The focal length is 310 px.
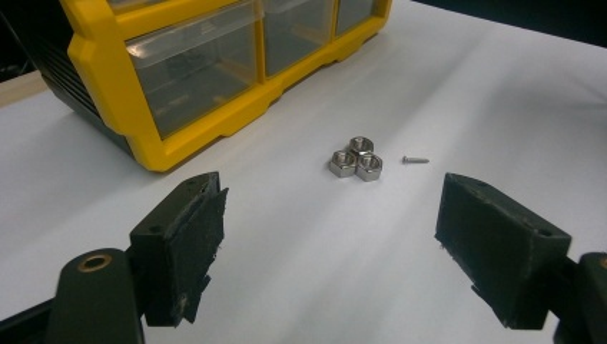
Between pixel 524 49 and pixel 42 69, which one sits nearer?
pixel 42 69

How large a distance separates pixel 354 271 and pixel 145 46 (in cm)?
19.2

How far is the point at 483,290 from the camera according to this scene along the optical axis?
0.08m

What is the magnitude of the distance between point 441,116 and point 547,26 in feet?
1.37

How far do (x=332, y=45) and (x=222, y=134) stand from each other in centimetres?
18.5

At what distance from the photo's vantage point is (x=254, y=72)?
0.29 metres

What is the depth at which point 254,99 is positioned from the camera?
29.3cm

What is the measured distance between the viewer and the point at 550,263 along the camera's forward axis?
66 millimetres

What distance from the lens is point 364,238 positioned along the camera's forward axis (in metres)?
0.22

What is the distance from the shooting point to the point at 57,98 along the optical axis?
31.3 centimetres

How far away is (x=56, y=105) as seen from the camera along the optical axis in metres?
0.31

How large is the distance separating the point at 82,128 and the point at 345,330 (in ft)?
0.94

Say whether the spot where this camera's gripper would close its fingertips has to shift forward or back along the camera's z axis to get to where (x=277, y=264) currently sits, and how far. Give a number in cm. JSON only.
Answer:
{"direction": "forward", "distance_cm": 9.3}

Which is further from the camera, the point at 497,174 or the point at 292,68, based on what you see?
the point at 292,68

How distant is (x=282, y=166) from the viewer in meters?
0.27

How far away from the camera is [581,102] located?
35.8 cm

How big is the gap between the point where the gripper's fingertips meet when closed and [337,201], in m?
0.13

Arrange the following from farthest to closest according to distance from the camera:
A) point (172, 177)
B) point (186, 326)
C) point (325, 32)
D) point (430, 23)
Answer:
point (430, 23) > point (325, 32) > point (172, 177) > point (186, 326)

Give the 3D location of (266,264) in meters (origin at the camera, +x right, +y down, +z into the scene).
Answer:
(-0.024, 0.061, 0.206)

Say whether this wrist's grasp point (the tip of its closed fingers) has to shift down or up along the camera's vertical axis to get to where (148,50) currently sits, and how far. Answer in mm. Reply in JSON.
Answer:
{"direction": "up", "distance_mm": 81}

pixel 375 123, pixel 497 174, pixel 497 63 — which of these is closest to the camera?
pixel 497 174

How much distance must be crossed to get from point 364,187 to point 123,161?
0.20m

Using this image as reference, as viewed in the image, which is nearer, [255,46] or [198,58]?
[198,58]

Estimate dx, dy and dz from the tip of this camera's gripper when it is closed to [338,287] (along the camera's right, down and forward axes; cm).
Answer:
(1.3, 6.6, 8.5)

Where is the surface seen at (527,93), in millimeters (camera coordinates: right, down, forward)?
(265, -93, 365)

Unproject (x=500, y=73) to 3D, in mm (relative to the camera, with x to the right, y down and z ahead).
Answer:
(251, -126, 394)

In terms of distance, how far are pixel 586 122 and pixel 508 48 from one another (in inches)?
6.66
